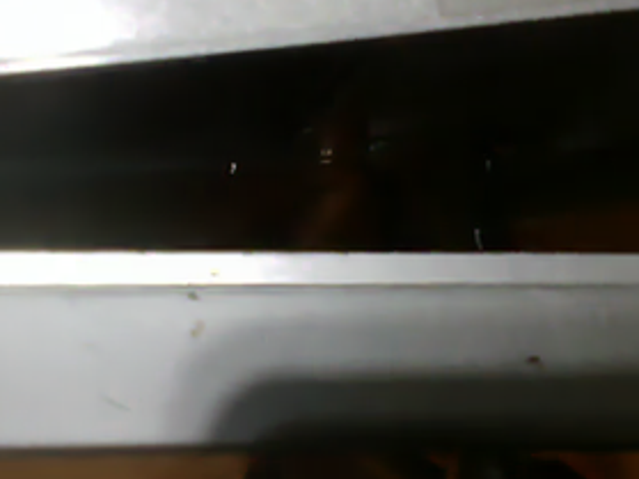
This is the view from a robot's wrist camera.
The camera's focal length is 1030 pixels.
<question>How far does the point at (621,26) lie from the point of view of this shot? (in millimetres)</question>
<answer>Depth: 160 millimeters.</answer>
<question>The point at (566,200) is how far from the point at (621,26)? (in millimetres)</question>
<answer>75 millimeters</answer>
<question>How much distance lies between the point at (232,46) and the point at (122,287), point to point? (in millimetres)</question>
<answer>Approximately 37 millimeters.</answer>
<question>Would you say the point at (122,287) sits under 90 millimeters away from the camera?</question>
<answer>no</answer>
